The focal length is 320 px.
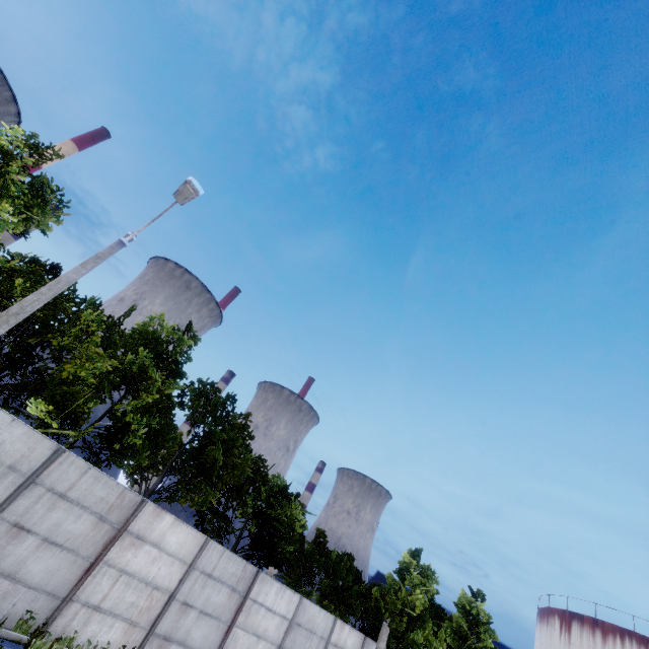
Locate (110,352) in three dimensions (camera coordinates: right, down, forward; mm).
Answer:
(-8670, 1127, 13117)

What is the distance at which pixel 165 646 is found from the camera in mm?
10633

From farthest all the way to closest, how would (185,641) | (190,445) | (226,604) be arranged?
(190,445) > (226,604) > (185,641)

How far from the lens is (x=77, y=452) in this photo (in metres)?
56.1

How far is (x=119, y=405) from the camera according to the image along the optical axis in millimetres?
12898

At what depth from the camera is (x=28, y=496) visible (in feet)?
28.3

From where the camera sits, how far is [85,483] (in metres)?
9.48

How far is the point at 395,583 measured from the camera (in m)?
26.9

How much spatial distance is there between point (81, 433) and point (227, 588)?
805cm

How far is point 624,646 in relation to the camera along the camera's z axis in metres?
73.9

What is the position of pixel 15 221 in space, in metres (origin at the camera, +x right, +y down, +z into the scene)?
(-10.74, -3.58, 11.29)

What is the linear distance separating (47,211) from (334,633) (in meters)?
23.1

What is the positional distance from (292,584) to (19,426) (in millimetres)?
19691

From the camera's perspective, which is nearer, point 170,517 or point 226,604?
point 170,517

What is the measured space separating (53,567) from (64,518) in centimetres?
122

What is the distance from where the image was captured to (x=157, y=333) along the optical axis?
46.8 ft

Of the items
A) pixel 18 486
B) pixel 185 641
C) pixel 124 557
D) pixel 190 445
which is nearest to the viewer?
pixel 18 486

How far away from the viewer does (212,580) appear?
1192 centimetres

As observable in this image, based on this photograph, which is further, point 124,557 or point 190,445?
point 190,445

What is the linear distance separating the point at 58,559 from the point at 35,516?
1.40m

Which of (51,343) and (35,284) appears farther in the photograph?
(51,343)

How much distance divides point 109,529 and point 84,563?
35.8 inches

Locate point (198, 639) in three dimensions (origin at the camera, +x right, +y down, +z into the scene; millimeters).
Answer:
(-4423, 11030, 11367)
